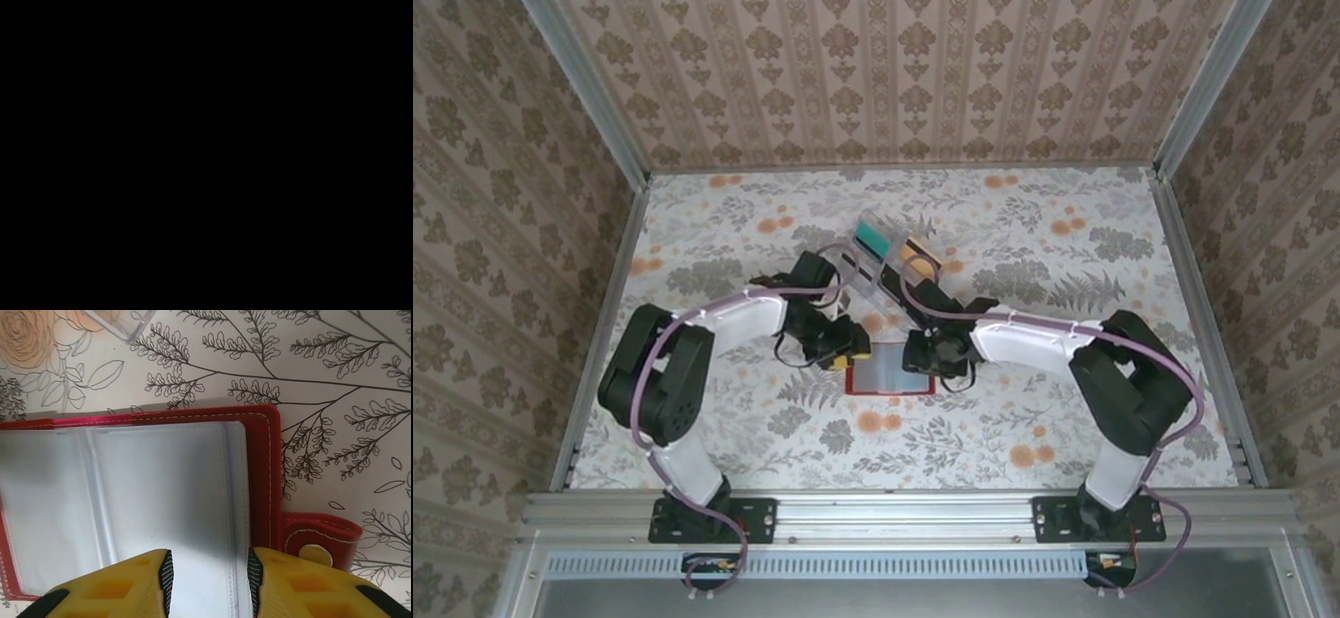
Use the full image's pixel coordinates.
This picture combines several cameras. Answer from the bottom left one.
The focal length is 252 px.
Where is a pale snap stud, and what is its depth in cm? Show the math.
Position in the image: (313, 554)
Endpoints: (300, 548), (332, 558)
Apparent size = sqrt((332 - 300)^2 + (558 - 548)^2) = 34 px
Real size ≈ 1.1 cm
Depth = focal length * real size / apparent size = 252 * 1.1 / 34 = 8.2 cm
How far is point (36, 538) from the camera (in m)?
0.134
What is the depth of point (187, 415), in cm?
9.7
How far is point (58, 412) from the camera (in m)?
0.118
